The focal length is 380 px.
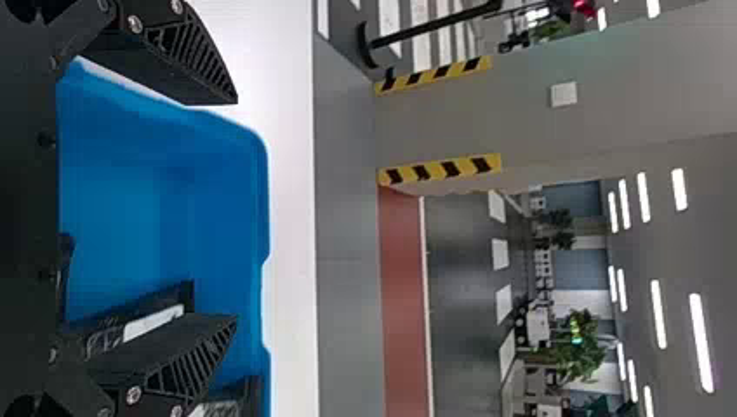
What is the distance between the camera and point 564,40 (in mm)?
2087

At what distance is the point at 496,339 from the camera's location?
18.774 ft

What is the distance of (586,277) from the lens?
25.850 ft

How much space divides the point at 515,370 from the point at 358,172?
20.221 ft

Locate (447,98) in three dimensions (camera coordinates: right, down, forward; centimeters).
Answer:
(46.1, -68.0, 235.1)

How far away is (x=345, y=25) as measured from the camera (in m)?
2.344

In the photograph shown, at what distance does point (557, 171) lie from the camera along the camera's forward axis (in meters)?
2.320

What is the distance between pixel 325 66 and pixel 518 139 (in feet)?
3.801

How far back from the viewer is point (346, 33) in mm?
2351

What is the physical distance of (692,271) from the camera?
4.352 m

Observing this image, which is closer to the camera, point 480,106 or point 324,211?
point 324,211

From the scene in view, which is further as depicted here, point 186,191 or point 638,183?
point 638,183

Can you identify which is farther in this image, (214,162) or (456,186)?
(456,186)

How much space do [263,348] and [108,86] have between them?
0.240 metres

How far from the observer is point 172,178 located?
13.81 inches

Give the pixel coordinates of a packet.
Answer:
[148,324]

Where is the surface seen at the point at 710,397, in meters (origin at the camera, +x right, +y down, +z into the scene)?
(3.724, 2.108, 4.163)

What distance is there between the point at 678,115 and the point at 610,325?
693.5cm
